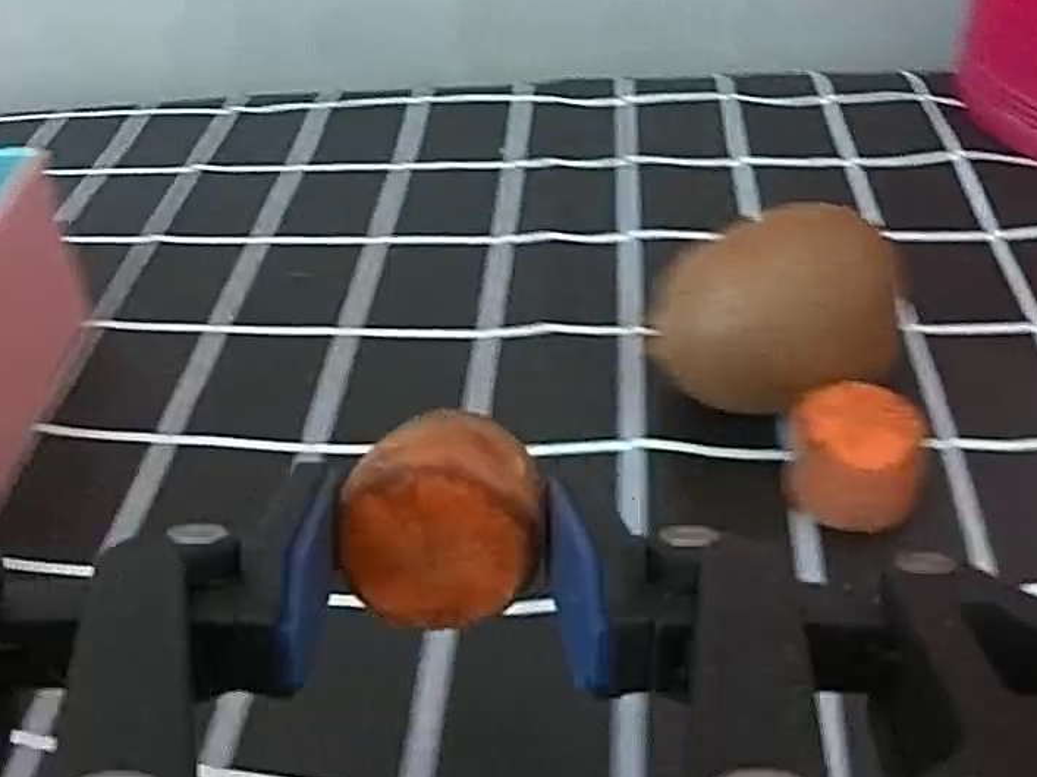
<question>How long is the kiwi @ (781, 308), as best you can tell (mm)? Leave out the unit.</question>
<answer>62</answer>
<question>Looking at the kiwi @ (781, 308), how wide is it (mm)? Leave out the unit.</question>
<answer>42</answer>
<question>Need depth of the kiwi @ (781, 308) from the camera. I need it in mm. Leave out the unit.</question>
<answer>234</answer>
